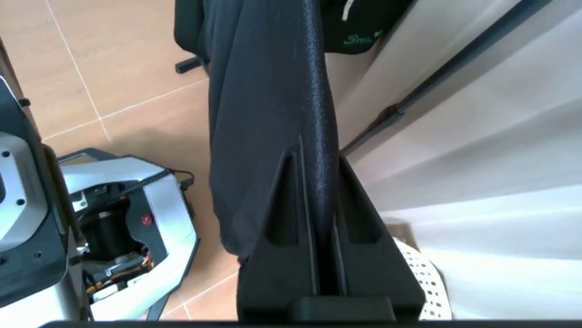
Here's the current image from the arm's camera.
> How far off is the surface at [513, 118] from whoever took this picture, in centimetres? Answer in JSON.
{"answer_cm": 56.1}
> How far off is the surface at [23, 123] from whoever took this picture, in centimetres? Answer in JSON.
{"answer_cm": 35.9}
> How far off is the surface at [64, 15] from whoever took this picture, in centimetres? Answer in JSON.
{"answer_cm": 123.6}
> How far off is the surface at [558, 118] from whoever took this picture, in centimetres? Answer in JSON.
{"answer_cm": 49.0}
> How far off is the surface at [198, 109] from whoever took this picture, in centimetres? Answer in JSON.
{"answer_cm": 126.2}
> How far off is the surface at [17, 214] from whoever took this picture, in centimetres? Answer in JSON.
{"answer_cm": 31.7}
